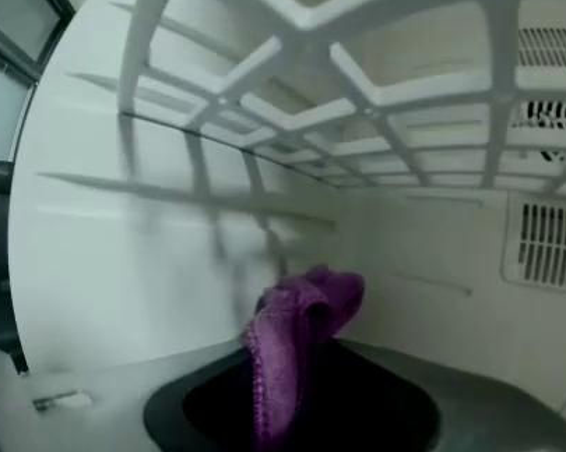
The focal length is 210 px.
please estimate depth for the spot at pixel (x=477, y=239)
10.6 cm

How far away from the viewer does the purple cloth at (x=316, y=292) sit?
8.8 cm

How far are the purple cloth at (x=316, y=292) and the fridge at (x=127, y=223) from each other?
8.2 cm

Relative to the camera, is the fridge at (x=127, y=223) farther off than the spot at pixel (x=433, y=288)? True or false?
False

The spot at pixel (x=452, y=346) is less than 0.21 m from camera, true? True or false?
True

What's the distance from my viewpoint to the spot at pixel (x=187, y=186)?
8.9 cm

